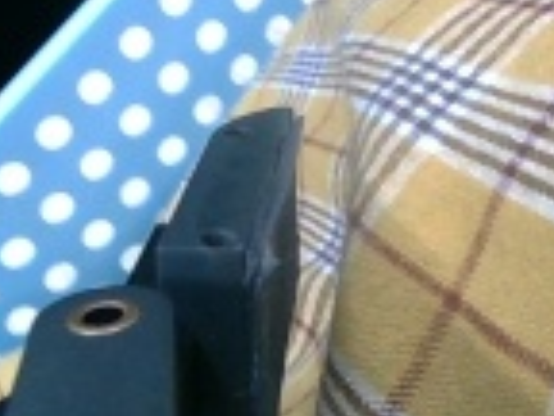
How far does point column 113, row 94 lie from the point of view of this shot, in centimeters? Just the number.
21.8
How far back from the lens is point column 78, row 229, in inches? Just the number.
9.1
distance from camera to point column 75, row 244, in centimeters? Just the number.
23.3
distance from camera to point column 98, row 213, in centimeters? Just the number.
23.2
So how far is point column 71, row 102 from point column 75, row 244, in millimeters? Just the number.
41
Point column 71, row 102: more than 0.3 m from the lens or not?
no
